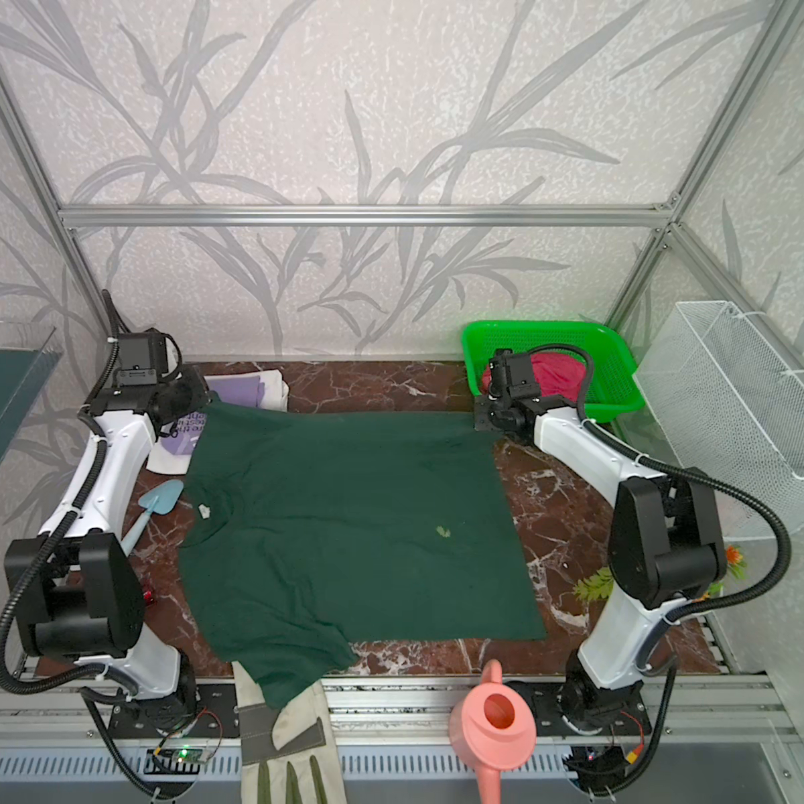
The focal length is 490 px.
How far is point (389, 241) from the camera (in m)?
1.05
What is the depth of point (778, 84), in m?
0.77
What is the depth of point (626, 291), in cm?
111.3
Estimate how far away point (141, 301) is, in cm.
114.5
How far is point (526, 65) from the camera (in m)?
0.80
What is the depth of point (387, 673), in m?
0.79
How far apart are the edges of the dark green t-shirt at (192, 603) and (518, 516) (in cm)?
63.0
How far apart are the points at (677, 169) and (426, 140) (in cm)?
47.6
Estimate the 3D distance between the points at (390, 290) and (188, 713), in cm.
89.5
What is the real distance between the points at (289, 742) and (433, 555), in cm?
38.0
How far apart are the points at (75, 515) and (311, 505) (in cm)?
54.8
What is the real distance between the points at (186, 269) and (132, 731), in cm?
85.6
